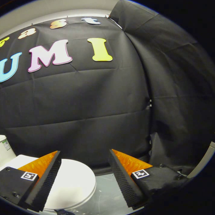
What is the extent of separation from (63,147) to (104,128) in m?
0.341

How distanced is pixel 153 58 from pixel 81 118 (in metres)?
0.771

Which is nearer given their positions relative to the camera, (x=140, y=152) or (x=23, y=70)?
(x=23, y=70)

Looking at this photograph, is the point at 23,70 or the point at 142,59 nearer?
the point at 23,70

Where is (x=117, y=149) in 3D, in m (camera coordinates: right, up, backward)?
(0.100, -0.381, -0.712)

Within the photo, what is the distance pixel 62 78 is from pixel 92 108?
310mm

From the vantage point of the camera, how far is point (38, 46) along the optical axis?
492 mm

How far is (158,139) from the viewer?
70.1 cm

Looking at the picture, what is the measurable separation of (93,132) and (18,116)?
59.6 cm

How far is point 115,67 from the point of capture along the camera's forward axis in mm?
668

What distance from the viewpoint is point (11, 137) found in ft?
1.530

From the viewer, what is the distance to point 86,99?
0.630m

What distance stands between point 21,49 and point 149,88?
1224 millimetres

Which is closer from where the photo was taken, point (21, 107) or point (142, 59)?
point (21, 107)

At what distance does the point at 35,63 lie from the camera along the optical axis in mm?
507

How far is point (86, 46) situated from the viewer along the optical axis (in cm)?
60.4

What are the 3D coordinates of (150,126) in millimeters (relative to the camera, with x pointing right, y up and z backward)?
(390, -181, -774)

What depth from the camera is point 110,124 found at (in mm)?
681

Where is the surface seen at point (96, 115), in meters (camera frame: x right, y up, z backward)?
(-0.073, -0.062, -0.652)

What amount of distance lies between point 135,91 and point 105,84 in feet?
0.781

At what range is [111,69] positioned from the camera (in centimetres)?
66.1
